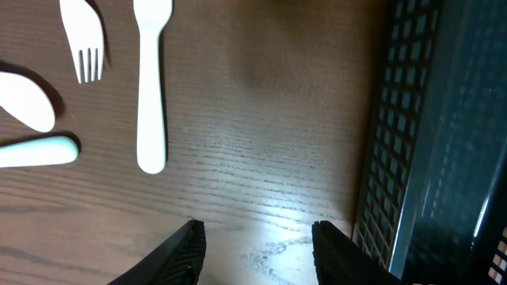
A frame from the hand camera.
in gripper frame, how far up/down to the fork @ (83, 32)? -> Up by 0.064 m.
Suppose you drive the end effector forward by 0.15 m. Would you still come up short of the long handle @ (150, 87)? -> Nope.
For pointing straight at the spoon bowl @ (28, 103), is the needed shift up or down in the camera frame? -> Up.
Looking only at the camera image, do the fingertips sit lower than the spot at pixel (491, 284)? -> Nope.
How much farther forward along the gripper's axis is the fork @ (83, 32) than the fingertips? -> Approx. 0.121 m.
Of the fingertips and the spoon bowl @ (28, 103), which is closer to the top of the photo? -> The spoon bowl @ (28, 103).
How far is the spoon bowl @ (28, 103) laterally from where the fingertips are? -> Left by 0.167 m.
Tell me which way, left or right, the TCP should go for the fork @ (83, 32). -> Left.
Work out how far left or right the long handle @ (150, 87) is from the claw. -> Left by 0.075 m.
